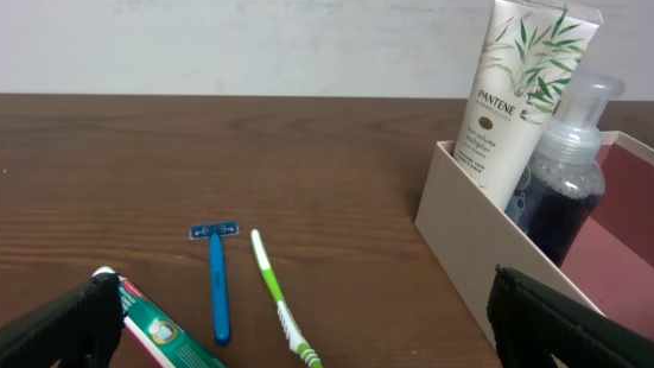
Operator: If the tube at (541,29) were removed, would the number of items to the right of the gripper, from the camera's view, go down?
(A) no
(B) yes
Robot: (B)
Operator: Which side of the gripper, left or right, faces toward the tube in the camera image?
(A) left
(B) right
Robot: (B)
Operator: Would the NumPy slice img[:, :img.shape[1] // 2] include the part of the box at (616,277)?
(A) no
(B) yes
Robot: (A)
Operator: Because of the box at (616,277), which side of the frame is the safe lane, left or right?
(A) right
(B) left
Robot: (B)
